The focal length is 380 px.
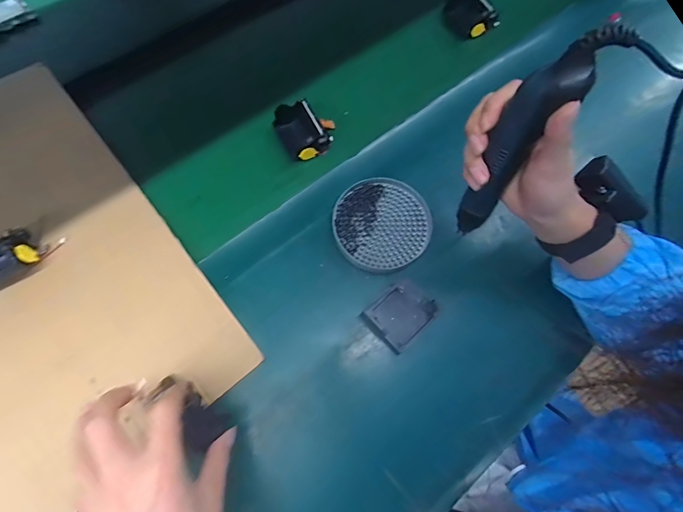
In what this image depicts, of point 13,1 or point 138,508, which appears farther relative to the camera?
point 13,1

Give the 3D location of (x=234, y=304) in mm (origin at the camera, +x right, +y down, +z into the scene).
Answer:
(-118, 53, 424)

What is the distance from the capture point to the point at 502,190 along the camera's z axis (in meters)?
0.357

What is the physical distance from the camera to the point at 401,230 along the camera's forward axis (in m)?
0.452

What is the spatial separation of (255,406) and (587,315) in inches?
14.31

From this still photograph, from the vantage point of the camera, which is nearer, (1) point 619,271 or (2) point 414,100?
(1) point 619,271

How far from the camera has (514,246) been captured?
45.8 cm

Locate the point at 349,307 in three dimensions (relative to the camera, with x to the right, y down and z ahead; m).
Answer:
(0.009, 0.058, 0.432)

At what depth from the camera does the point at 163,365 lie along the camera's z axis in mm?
403

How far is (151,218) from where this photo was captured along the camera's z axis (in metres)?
0.456

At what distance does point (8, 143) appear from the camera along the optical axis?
473 mm

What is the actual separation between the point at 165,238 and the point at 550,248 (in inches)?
16.47

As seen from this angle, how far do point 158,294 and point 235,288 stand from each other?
8.8 cm

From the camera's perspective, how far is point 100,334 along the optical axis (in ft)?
1.354

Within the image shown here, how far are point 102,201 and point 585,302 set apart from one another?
561 millimetres

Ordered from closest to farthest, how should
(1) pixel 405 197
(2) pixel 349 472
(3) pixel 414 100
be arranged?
(2) pixel 349 472 < (1) pixel 405 197 < (3) pixel 414 100

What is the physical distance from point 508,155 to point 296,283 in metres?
0.251

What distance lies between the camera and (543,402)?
424 mm

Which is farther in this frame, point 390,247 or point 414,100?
point 414,100

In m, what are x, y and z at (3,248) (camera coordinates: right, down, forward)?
(-0.344, -0.007, 0.392)

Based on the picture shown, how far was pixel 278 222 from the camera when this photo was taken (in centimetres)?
44.9

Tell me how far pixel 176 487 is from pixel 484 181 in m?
0.331

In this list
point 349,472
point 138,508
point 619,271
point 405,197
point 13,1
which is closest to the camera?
point 138,508
